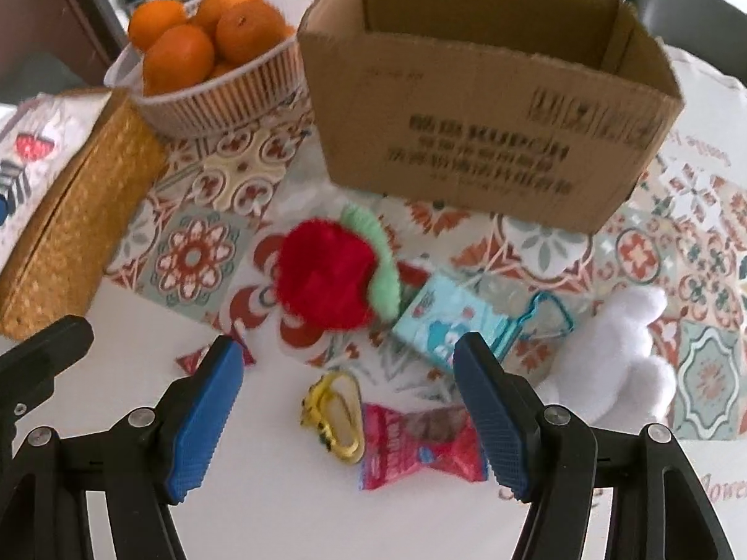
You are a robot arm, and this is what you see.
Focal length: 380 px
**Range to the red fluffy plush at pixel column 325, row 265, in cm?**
Its depth is about 21.0 centimeters.

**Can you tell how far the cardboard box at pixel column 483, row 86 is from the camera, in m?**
Looks like 0.181 meters.

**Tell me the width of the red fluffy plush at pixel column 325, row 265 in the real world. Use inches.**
It's about 2.2 inches across.

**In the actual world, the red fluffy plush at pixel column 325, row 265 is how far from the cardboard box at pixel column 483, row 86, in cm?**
About 13.0 centimeters, straight-line.

